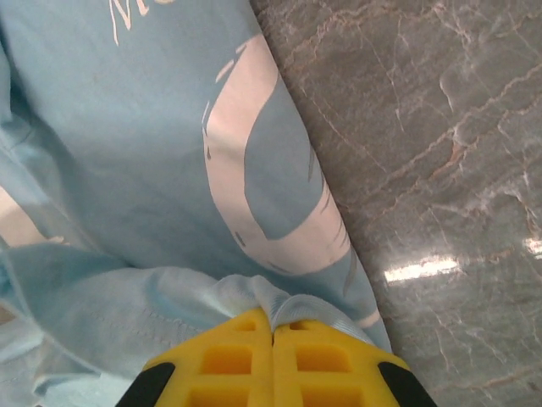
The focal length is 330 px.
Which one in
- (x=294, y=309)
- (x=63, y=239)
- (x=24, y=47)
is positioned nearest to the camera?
(x=294, y=309)

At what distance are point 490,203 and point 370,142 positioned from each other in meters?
0.054

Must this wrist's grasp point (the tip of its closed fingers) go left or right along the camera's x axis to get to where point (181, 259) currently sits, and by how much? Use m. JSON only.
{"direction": "left", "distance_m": 0.048}

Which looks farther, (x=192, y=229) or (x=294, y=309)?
(x=192, y=229)

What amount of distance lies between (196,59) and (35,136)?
3.71 inches

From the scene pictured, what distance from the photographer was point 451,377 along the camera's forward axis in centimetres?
16.8

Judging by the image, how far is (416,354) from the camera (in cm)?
16.8

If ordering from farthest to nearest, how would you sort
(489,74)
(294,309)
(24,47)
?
1. (24,47)
2. (489,74)
3. (294,309)

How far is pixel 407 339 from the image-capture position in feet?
0.545

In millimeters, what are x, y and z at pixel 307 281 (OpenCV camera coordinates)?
(15, 37, 152)

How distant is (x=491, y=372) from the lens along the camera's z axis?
16.2cm

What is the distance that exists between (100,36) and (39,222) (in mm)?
115

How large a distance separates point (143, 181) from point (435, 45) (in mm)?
134

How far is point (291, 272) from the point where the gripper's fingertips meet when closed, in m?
0.061

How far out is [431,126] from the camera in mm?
127

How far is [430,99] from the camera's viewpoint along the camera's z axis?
0.407ft

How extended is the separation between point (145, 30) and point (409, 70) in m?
0.104

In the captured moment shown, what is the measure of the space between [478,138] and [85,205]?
18.1 cm

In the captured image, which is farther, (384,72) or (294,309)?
(384,72)

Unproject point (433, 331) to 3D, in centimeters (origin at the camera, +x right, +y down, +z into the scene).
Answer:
(7.8, 6.4, 16.1)

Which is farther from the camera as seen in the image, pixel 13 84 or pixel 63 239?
pixel 63 239

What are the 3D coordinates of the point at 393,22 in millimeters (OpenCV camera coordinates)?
(43, -64, 118)

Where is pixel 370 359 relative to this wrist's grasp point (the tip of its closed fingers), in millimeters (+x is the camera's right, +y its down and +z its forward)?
(18, -4, -29)

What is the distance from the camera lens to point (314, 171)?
0.139 metres

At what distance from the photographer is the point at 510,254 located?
13.8 centimetres

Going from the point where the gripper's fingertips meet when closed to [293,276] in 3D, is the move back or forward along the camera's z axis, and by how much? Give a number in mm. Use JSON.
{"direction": "forward", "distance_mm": 61}

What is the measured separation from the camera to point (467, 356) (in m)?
0.162
